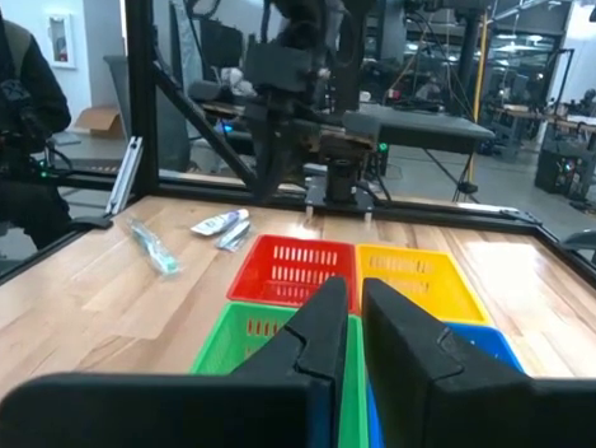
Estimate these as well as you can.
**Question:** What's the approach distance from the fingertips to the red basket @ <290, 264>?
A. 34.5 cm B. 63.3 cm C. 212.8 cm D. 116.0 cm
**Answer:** A

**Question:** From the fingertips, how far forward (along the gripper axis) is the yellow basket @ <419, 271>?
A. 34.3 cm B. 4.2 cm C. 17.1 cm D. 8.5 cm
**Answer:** A

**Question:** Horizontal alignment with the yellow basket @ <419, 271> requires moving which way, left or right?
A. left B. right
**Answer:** B

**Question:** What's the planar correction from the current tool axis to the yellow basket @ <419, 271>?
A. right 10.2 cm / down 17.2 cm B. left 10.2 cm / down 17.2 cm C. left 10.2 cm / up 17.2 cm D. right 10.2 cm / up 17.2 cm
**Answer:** A

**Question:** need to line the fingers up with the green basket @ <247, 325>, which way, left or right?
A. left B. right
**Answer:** A

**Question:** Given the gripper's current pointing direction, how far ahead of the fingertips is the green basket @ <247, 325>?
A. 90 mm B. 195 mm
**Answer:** B

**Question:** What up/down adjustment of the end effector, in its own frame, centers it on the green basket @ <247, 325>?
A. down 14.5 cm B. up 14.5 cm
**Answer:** A

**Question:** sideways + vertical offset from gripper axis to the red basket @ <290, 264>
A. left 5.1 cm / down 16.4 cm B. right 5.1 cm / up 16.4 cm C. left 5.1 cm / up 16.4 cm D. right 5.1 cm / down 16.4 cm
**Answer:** A

